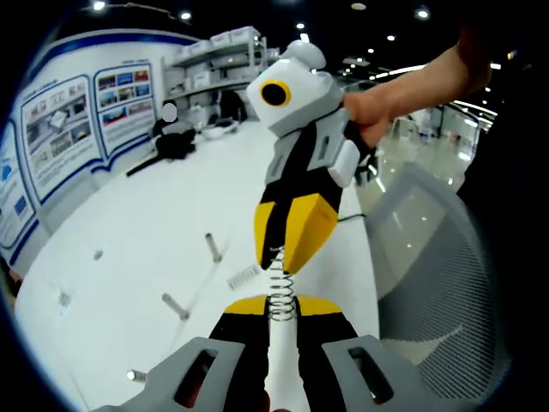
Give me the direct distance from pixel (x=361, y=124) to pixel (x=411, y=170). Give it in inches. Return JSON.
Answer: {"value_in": 7.3}
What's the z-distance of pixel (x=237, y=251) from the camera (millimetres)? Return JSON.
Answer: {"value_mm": 313}
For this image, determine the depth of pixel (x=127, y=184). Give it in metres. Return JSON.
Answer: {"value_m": 0.609}
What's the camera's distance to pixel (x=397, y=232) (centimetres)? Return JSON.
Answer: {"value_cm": 28.4}
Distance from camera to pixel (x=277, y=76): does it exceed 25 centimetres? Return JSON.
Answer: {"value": false}
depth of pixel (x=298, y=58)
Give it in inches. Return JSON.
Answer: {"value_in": 4.6}
